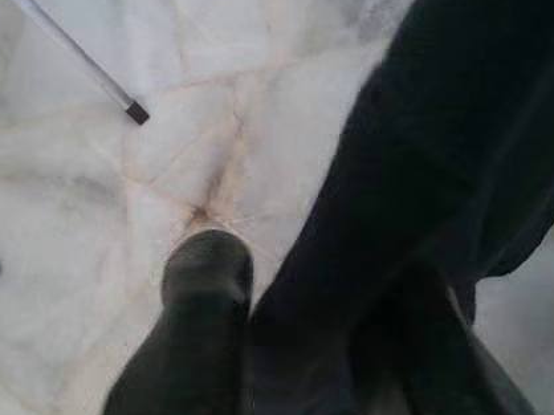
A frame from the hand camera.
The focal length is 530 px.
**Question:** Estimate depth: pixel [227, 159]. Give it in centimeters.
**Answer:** 78.5 centimeters.

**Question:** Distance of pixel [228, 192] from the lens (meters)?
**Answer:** Somewhere near 0.770 meters.

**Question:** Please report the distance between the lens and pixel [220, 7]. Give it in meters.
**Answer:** It's 0.867 meters away.

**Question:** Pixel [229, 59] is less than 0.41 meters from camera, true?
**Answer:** No.

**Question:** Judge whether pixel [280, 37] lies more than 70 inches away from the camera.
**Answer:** No.

